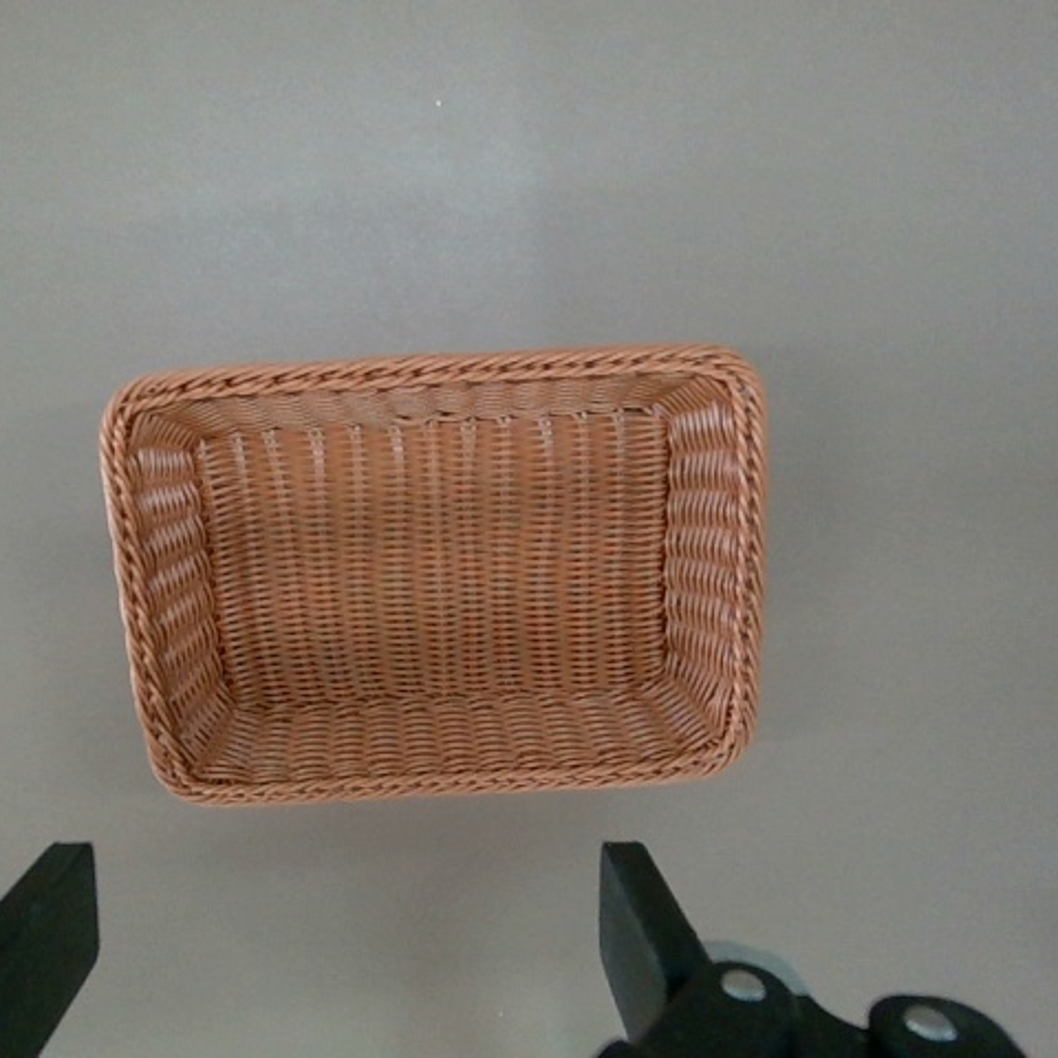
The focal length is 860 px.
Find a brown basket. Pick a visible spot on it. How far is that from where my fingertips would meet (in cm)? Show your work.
Where the fingertips would meet: at (350, 861), depth ≈ 16.4 cm
Brown basket: at (413, 574), depth ≈ 51.3 cm
Forward = object depth - fingertip depth = 51.3 - 16.4 = 34.9 cm
Right of the fingertips ≈ 1.6 cm
Down from the fingertips ≈ -4.1 cm
Distance = √(forward² + right² + down²) = √(34.9² + 1.6² + (-4.1)²) = 35.2 cm
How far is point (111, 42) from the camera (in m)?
0.45
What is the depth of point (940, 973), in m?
0.58
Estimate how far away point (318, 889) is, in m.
0.56
